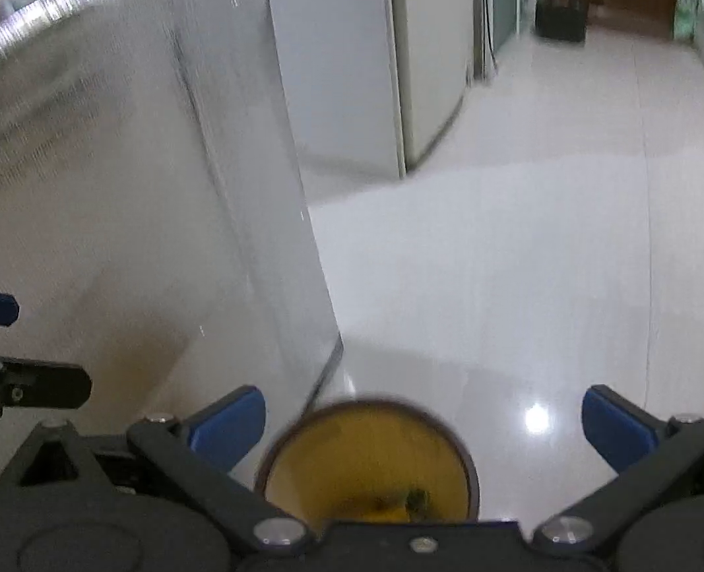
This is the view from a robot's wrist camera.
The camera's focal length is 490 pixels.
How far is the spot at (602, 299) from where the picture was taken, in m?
0.938 metres or so.
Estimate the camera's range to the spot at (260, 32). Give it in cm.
It's roughly 51.7 centimetres from the lens.
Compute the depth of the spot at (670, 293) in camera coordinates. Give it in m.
The depth is 0.913 metres.
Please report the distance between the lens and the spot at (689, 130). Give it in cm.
Somewhere near 136.8 centimetres.
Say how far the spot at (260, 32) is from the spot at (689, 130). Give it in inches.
About 61.5 inches apart.
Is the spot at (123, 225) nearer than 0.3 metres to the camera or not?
no
